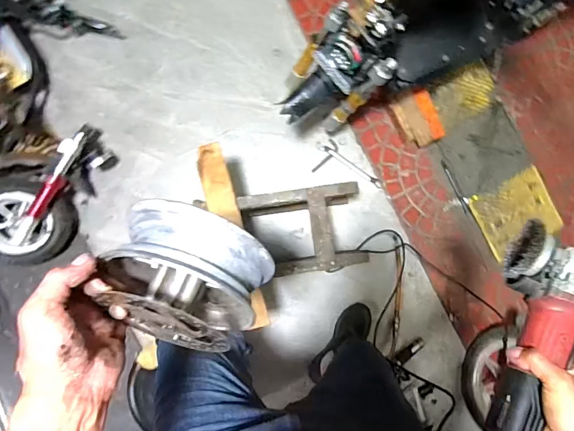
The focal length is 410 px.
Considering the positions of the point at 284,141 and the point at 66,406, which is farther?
the point at 284,141

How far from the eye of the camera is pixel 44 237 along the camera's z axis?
1246 millimetres

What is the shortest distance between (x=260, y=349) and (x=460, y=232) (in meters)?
0.764

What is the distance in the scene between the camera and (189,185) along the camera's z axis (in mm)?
1369

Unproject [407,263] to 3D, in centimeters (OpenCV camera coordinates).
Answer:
(40.3, 15.8, 131.9)

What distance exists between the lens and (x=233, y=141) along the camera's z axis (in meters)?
1.392

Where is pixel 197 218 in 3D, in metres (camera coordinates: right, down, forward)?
(-0.083, 0.003, 0.399)

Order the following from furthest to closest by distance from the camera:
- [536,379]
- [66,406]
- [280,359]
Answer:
1. [280,359]
2. [536,379]
3. [66,406]

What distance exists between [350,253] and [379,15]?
1.810ft

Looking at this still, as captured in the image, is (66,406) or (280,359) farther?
(280,359)

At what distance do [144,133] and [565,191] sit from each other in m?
1.473

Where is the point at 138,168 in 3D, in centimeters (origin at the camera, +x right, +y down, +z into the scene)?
(-46.2, -14.7, 136.7)

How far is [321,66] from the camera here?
3.132 ft

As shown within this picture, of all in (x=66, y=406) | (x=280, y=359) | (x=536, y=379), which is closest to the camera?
(x=66, y=406)

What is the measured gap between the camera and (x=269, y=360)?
4.298 ft

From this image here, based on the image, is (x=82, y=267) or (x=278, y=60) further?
(x=278, y=60)

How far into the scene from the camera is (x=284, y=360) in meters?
1.309

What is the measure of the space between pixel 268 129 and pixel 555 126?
102.8 centimetres

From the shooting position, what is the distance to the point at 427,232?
1.334 metres

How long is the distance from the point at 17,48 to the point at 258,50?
65.8cm

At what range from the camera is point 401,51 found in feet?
3.608

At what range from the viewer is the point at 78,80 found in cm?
137.1

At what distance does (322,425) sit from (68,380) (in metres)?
0.573
